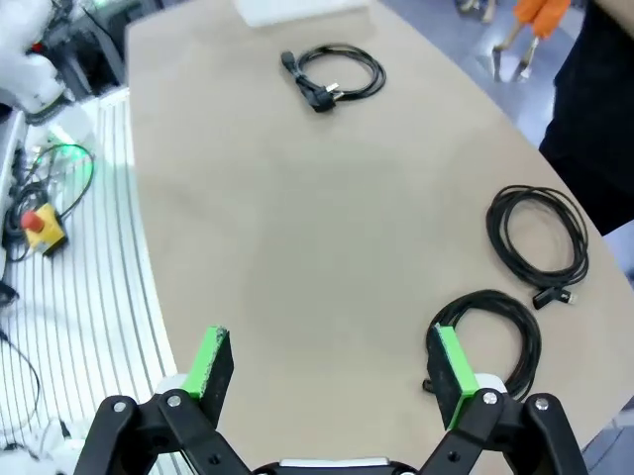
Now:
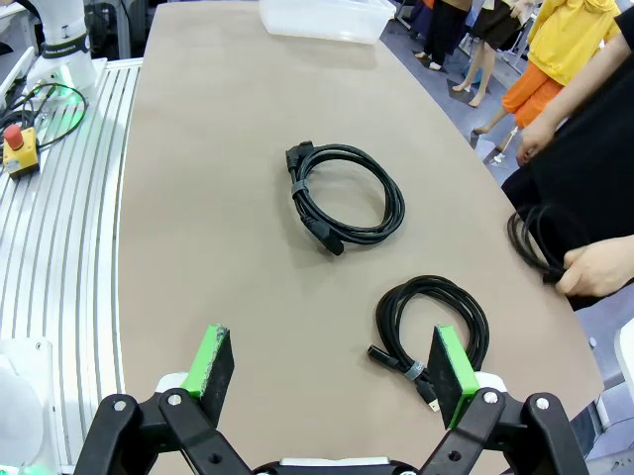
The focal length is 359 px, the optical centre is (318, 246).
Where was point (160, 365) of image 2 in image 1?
[233, 435]
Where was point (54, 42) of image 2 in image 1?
[35, 110]
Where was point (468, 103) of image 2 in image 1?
[480, 21]
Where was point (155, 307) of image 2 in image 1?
hidden
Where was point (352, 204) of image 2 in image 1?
[382, 218]
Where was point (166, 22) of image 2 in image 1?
[143, 47]
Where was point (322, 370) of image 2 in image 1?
[381, 409]
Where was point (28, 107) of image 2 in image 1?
[36, 179]
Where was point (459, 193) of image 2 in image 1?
[494, 169]
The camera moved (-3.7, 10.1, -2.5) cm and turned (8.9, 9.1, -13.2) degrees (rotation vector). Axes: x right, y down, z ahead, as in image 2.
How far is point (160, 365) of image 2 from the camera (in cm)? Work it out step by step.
In image 1: (233, 435)
Lens distortion: too large to triangulate
Estimated depth ≈ 30.1 cm
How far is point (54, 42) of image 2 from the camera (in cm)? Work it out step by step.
In image 1: (35, 110)
Lens distortion: too large to triangulate
Estimated depth ≈ 57.1 cm
